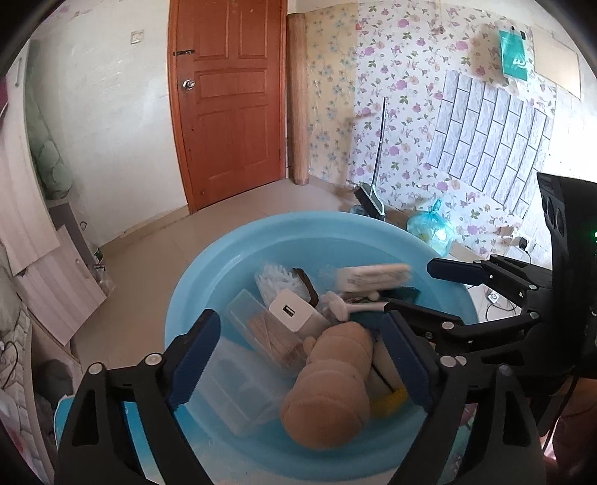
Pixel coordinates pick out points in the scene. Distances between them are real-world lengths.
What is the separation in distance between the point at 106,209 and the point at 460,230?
212.7 centimetres

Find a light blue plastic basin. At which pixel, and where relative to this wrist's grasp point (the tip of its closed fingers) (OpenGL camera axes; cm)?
[224,269], offset (-7.2, 1.6, -8.1)

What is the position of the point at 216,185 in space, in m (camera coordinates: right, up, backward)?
(-0.595, 0.465, -1.531)

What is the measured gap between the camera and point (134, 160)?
101.8 cm

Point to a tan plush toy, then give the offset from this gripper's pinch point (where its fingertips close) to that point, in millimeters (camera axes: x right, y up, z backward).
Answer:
[332,381], offset (17, -31, 30)

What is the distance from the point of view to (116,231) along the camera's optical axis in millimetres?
1124

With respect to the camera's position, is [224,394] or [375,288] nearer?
[224,394]

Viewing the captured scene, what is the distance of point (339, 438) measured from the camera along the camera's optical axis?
3.05 inches

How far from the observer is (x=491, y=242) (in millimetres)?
969

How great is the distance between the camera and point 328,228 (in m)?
0.263

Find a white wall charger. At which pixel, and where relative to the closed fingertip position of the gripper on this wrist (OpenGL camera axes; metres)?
(294, 313), offset (-0.004, -0.016, -0.047)

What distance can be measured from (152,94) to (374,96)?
1318mm

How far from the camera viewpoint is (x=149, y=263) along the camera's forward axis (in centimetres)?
109.7

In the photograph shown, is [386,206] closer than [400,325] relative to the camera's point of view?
No

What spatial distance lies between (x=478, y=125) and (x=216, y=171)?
5.425 feet

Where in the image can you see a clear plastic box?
[257, 332]

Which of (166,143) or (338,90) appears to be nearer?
(166,143)

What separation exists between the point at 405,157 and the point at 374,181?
0.257 metres

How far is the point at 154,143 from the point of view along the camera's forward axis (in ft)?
3.487

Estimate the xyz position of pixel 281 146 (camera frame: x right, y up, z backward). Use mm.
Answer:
(-147, 855, -1759)

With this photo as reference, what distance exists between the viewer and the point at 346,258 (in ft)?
0.868
